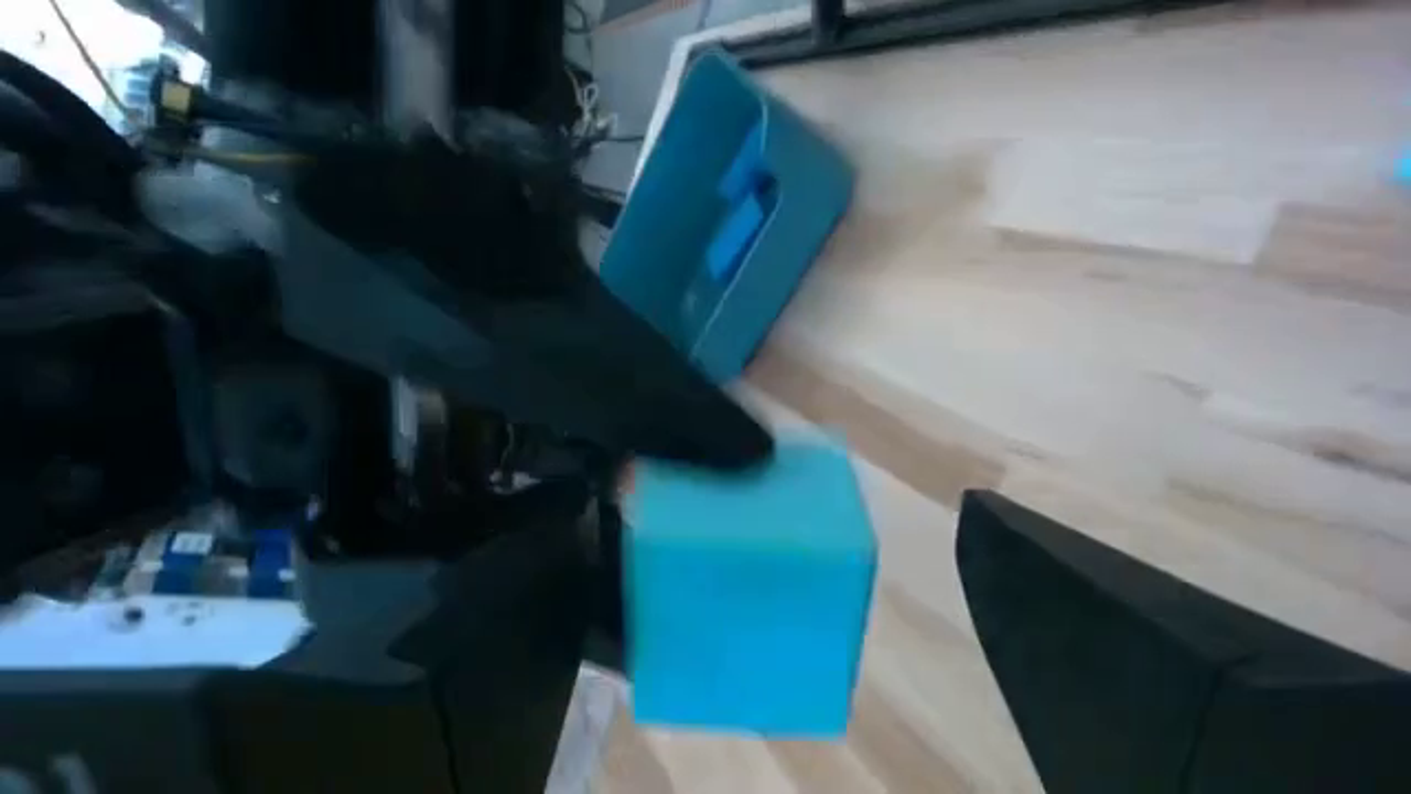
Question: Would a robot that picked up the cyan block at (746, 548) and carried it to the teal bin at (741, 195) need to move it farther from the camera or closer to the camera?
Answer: farther

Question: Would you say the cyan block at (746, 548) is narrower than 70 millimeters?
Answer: yes

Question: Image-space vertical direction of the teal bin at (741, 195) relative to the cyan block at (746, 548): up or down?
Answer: up

